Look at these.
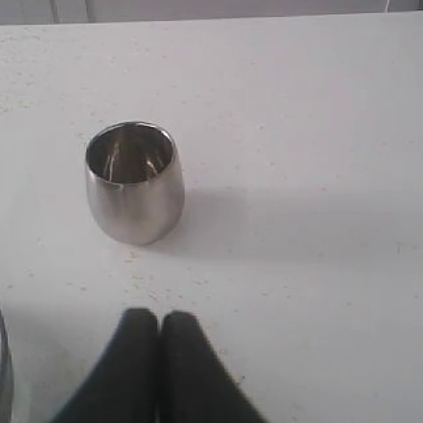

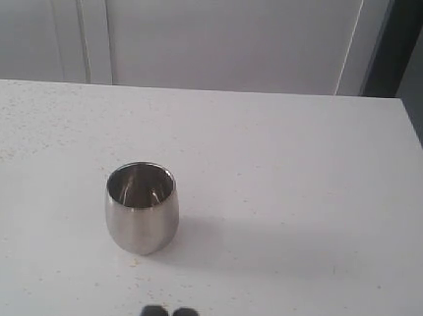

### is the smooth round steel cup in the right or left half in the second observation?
Left

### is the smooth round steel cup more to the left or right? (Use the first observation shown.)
Left

